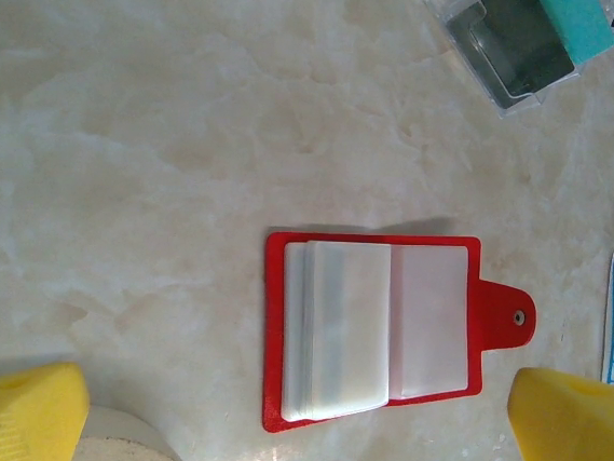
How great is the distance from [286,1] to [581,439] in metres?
0.244

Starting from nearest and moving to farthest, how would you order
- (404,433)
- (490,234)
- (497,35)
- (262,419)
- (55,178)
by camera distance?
(55,178) < (262,419) < (404,433) < (497,35) < (490,234)

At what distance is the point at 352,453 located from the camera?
0.256m

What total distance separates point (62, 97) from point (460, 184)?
10.46 inches

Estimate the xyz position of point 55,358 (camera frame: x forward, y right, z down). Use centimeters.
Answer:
(17.0, -10.3, 5.3)

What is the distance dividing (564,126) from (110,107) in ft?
1.366

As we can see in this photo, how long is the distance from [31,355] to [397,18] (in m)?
0.290

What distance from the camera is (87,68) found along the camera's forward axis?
0.181 m

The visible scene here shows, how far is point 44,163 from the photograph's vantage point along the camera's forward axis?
17.1cm

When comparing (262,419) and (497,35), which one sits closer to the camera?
(262,419)

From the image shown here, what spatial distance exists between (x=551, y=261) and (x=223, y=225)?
325 millimetres

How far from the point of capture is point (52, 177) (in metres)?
0.172

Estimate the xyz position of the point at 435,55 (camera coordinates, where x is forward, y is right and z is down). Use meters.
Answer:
(0.313, 0.094, -0.128)

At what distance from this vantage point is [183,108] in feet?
0.672

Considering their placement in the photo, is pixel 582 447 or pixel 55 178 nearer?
pixel 582 447

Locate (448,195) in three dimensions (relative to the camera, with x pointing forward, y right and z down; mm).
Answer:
(315, 104, -25)

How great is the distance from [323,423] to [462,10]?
298mm

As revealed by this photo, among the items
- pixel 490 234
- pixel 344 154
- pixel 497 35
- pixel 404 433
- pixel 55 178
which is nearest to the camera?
pixel 55 178

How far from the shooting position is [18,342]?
16.3cm

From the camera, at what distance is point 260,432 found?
0.726 ft

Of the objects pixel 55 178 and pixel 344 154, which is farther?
pixel 344 154

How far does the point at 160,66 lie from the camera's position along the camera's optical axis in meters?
0.199

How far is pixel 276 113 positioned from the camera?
0.235 meters
